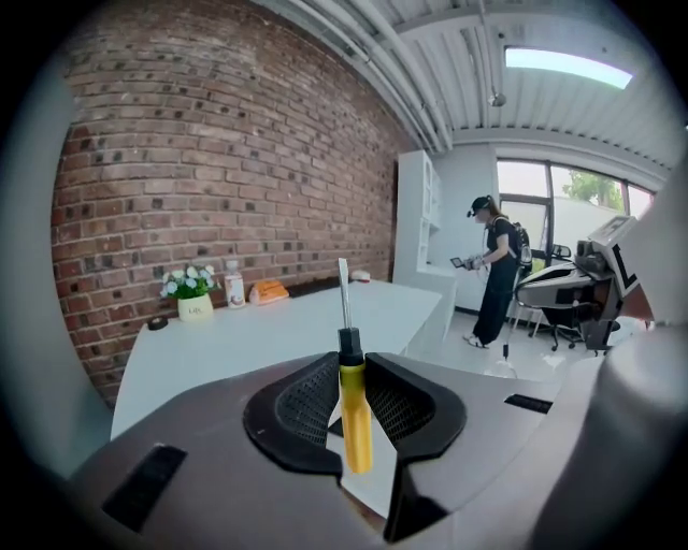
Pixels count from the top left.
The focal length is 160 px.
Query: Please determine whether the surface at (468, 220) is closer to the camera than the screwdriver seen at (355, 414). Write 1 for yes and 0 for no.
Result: 0
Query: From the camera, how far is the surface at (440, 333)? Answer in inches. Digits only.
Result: 53.6
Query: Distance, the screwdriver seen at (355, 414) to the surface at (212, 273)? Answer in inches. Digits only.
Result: 24.2
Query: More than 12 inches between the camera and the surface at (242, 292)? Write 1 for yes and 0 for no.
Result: 1
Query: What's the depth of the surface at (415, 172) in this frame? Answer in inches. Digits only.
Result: 52.3
